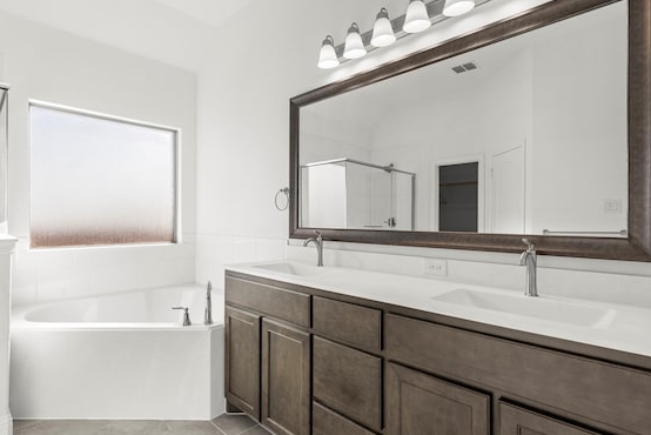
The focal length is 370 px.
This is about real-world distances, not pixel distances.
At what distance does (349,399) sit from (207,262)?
2.29m

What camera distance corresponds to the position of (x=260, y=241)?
2.84 meters

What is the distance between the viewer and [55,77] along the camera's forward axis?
9.15 feet

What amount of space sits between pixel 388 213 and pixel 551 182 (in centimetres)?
79

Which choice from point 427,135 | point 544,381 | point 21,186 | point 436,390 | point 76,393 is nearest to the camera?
point 544,381

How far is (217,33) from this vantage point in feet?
10.8

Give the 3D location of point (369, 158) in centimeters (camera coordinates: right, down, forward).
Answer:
(25, -34, 211)

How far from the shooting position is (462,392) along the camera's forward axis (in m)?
1.15

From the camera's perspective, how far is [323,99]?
2371 millimetres

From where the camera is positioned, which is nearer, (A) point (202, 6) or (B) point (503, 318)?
(B) point (503, 318)

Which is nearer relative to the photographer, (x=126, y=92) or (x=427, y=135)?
(x=427, y=135)

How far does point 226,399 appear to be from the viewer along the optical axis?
228cm

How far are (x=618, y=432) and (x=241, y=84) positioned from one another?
9.93 feet

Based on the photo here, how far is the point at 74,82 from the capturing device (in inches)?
113

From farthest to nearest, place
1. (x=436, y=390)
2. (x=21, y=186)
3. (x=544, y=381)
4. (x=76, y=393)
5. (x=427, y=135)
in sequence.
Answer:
(x=21, y=186)
(x=76, y=393)
(x=427, y=135)
(x=436, y=390)
(x=544, y=381)

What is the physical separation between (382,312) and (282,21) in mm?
2220

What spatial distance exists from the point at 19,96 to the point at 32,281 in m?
1.32

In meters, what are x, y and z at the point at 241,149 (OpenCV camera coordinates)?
(-0.69, -0.55, 3.05)

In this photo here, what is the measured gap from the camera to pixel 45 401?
2231 mm

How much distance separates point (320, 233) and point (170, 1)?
2.18 m

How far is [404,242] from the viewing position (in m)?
1.90

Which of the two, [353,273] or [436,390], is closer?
[436,390]

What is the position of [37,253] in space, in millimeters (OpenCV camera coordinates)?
(-2110, 261, 2736)
